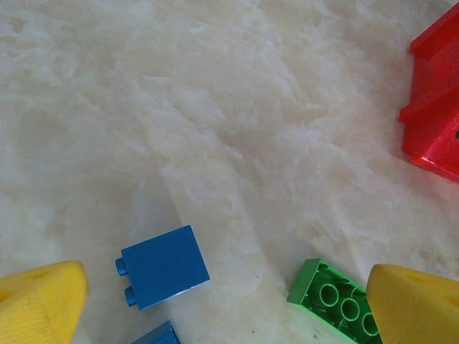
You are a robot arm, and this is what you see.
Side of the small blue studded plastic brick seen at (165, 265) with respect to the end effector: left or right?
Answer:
Left
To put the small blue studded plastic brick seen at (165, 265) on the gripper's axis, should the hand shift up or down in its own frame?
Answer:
Down
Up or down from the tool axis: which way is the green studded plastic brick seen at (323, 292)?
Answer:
Down
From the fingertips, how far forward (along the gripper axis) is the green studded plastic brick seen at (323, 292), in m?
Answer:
0.059 meters
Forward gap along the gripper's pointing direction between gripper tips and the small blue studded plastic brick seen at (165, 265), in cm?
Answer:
4.2 centimeters
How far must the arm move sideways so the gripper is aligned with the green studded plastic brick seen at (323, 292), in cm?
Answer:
Right: 6.2 centimeters
